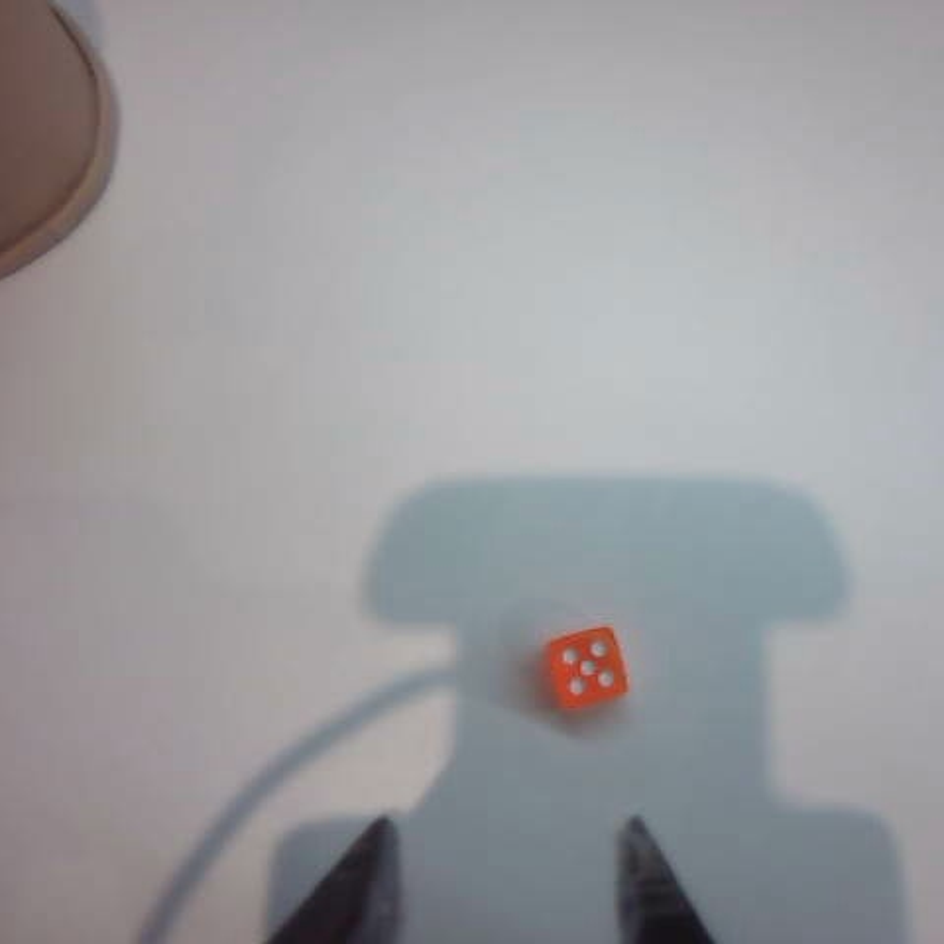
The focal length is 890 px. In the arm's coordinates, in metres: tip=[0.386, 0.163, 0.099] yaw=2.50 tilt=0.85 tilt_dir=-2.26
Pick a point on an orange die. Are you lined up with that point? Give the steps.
Orange die: at (587, 671)
Spot straight below the gripper: (523, 789)
Offset right in the image ≈ 0.009 m
Offset up in the image ≈ 0.019 m
Image right, in the arm's axes = (cos(yaw), sin(yaw)) = (cos(2.50), sin(2.50)) = (-0.801, 0.598)
Image up, in the arm's axes = (-sin(yaw), cos(yaw)) = (-0.598, -0.801)
Move = offset right × image right + offset up × image up = 0.009 × (-0.801, 0.598) + 0.019 × (-0.598, -0.801) = (-0.019, -0.010) m
Target = tip + move = (0.386, 0.163) + (-0.019, -0.010) = (0.367, 0.153) m
Distance to move = √((-0.019)² + (-0.010)²) = 0.021 m
Lined up (within 0.02 m)? 0.021 ≥ 0.02, so no
